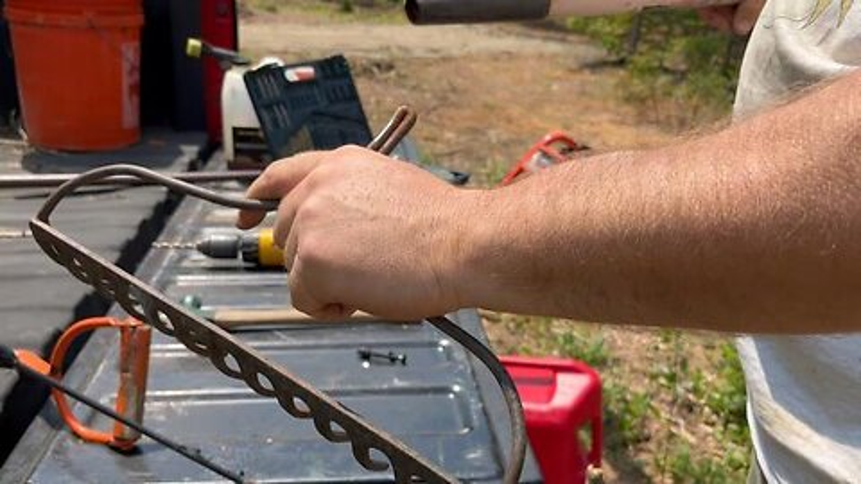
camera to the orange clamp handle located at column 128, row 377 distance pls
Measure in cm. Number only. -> 153.3
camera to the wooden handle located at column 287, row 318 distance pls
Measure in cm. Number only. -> 175.8
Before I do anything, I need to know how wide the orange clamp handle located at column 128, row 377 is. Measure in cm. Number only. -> 8.9
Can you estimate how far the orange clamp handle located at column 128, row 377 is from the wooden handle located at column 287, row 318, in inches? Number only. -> 10.2
